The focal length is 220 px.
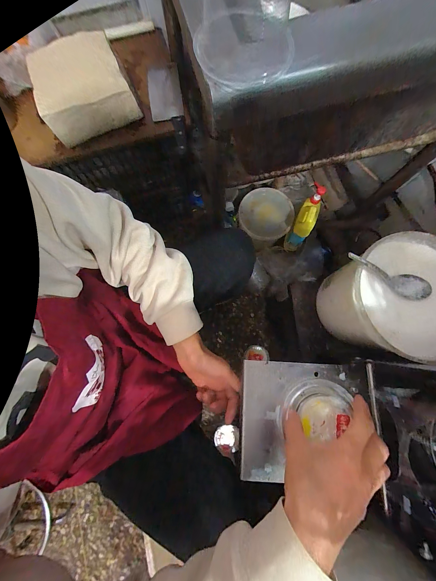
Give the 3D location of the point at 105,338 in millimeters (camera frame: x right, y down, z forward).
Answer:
(-222, 95, 432)

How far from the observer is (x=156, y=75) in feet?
1.835

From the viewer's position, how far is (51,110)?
446 millimetres

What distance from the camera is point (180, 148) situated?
57.7 centimetres

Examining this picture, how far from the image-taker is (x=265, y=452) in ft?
1.130

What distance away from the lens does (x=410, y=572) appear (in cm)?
33.9

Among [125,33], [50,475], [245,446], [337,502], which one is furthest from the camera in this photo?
[125,33]

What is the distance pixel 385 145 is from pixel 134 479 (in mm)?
892

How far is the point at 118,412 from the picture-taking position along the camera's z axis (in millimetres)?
412

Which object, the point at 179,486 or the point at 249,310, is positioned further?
the point at 249,310

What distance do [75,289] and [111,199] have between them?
0.513 feet

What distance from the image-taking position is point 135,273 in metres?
0.382

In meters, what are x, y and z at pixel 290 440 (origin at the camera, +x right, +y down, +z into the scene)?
(0.095, 0.198, 0.288)

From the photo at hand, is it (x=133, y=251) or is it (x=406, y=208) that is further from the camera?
(x=406, y=208)

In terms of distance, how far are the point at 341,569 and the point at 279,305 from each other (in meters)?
0.667

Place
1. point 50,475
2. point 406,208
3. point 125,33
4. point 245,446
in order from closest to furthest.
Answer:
point 245,446 → point 50,475 → point 125,33 → point 406,208

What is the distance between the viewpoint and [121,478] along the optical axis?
44.9cm

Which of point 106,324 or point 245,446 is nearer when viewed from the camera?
point 245,446

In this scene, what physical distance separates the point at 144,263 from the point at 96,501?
0.978m

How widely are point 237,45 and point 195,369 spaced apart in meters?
0.460

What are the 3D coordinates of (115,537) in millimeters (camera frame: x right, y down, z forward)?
(-363, 879, 776)

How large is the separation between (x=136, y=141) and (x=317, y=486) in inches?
29.57

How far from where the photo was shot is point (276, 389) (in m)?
0.363
